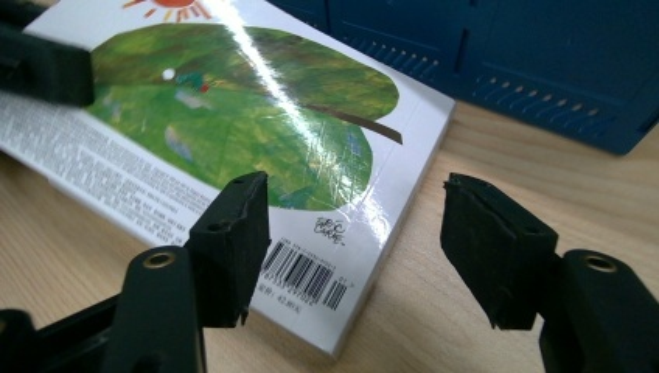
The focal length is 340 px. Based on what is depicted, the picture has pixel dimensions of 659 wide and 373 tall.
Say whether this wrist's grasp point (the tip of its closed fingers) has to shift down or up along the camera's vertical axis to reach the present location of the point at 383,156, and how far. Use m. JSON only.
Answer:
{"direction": "up", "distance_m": 0.020}

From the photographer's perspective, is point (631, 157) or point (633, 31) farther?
point (631, 157)

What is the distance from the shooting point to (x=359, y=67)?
0.546ft

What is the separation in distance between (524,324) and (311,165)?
9.5 cm

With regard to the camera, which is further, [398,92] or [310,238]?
[398,92]

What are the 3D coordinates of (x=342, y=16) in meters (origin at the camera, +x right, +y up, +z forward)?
(0.008, 0.098, 0.194)

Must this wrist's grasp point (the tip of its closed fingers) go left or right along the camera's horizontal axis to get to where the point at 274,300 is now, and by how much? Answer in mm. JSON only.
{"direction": "left", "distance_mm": 29}

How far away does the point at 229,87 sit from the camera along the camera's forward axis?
0.507 ft

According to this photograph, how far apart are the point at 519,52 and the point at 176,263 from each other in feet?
0.527

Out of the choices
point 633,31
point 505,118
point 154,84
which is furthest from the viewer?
point 505,118

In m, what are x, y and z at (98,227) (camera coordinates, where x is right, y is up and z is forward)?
(-0.114, -0.021, 0.166)

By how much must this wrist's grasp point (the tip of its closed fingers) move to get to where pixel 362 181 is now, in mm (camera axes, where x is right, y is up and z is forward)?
(6, 9, 31)

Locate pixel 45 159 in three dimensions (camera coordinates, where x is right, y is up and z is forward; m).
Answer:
(-0.118, 0.011, 0.140)

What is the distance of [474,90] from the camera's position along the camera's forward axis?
178 mm

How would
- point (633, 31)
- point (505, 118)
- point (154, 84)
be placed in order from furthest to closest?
point (505, 118), point (154, 84), point (633, 31)

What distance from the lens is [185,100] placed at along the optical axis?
0.150 metres

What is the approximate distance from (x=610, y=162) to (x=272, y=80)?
16.2cm

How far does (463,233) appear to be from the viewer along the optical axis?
0.288 feet

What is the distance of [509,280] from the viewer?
0.071 metres

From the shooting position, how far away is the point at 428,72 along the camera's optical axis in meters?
0.186

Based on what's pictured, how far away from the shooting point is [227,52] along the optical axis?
0.162m

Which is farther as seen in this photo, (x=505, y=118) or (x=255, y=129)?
(x=505, y=118)

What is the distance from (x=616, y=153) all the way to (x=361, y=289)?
13.7cm

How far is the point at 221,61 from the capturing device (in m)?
0.159

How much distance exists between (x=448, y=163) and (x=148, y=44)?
0.154 meters

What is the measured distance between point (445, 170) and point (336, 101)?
0.203 feet

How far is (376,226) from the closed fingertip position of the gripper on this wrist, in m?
0.028
